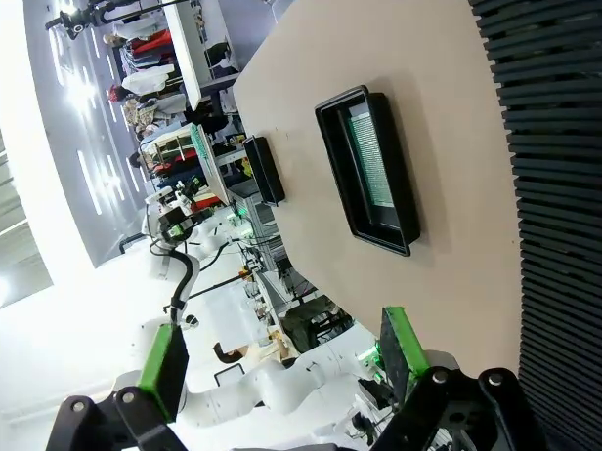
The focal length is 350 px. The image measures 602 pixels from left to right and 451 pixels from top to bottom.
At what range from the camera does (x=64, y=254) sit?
11.856 feet

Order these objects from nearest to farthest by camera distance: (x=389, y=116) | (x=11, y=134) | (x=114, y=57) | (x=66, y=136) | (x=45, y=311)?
(x=389, y=116) → (x=11, y=134) → (x=45, y=311) → (x=66, y=136) → (x=114, y=57)

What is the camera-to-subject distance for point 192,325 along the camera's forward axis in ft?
9.01

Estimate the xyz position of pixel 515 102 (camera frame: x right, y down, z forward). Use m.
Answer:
(0.138, -0.079, 0.189)

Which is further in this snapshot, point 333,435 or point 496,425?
point 333,435

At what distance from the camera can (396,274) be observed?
1.585 feet

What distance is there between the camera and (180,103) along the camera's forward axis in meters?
5.10

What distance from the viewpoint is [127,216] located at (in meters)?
6.23

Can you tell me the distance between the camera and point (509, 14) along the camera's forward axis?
0.521ft

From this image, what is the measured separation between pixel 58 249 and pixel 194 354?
7.664 feet

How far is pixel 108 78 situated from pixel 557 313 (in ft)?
26.98

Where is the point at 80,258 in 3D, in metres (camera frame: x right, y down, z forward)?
(-2.666, 0.388, 3.694)

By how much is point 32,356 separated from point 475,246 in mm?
5160

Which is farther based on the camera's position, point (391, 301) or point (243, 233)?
point (243, 233)

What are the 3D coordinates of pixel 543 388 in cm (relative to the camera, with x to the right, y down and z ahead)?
(21.3, 14.2, 23.4)

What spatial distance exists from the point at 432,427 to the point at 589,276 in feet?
0.60

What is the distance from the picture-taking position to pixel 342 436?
113.9cm

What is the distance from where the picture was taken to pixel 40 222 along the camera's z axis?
3454 millimetres

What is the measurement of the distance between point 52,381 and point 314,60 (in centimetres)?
511.2

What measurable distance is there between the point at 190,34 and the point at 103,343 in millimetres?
3841

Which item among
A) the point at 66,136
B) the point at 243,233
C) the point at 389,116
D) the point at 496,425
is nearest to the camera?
the point at 496,425

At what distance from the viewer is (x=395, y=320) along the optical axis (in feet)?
0.41

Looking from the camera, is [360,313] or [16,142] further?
[16,142]
